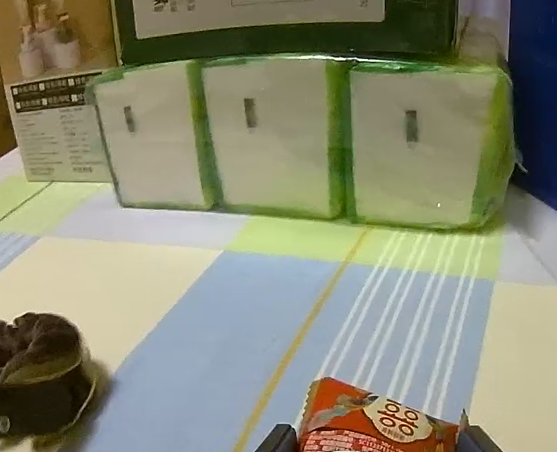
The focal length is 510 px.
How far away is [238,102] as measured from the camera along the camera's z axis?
0.957ft

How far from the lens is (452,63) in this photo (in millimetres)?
244

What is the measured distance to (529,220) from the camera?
28.5 centimetres

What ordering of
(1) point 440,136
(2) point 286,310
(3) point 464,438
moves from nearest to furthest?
(3) point 464,438, (2) point 286,310, (1) point 440,136

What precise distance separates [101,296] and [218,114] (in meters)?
0.121

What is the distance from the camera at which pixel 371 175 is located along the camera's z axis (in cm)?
28.3

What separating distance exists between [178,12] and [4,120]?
109.5 cm

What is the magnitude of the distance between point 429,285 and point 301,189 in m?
0.100

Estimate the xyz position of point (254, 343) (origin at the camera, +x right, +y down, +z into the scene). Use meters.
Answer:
(-0.011, 0.050, 0.220)

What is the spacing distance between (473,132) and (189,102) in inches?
6.35

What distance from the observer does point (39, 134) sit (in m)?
0.408

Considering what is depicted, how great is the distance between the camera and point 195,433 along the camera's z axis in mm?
179

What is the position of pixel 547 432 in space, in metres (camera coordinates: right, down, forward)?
(0.093, 0.071, 0.154)

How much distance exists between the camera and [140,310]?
251 mm

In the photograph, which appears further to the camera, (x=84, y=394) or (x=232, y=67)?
(x=232, y=67)

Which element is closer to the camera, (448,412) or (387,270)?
(448,412)

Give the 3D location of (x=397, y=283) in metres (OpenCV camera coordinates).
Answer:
(0.057, 0.028, 0.244)

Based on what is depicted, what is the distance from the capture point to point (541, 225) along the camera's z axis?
0.915 ft

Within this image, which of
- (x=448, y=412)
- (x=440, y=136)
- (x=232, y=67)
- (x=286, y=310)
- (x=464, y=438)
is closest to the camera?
(x=464, y=438)

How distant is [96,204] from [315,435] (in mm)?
284

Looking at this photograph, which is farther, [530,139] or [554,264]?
[530,139]

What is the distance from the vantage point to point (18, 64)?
38.1 cm

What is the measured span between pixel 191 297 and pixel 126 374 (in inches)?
2.20
